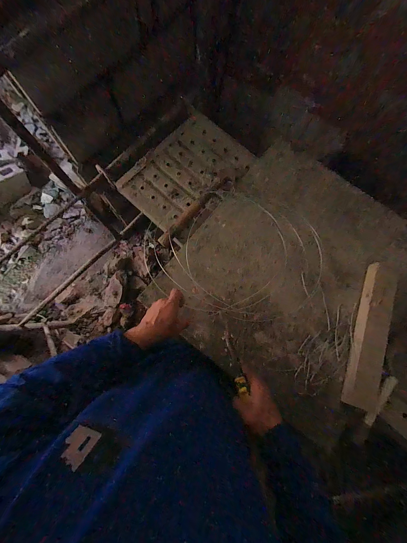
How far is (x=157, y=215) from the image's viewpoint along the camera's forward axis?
0.732 metres

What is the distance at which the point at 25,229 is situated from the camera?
155.8cm

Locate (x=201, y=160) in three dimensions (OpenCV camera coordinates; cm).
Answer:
(-0.7, -37.2, 78.1)

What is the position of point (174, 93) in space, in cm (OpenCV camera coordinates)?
(-9.9, -60.3, 79.2)

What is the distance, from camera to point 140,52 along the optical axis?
2.317 feet

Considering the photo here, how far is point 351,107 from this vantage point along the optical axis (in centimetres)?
71.3

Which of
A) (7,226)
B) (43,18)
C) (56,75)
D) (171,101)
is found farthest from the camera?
(7,226)

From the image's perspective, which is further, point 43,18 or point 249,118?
point 249,118

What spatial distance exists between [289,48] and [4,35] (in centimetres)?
72.4

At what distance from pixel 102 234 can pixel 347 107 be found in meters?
1.499

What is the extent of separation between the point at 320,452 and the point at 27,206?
78.49 inches

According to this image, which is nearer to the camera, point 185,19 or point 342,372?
point 342,372

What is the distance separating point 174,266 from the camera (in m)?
0.665

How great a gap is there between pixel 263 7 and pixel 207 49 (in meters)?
0.178

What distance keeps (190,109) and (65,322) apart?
132.3cm

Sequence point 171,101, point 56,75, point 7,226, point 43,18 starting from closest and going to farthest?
point 43,18 → point 56,75 → point 171,101 → point 7,226

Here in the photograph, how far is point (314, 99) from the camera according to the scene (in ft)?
2.378

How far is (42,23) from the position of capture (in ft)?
1.790

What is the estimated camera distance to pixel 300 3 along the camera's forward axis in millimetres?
619

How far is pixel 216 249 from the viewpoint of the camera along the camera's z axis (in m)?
0.683

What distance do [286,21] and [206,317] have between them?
85.8 centimetres

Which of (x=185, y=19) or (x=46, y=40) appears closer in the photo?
(x=46, y=40)

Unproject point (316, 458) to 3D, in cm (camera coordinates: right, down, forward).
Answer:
(21.7, 35.9, 44.8)
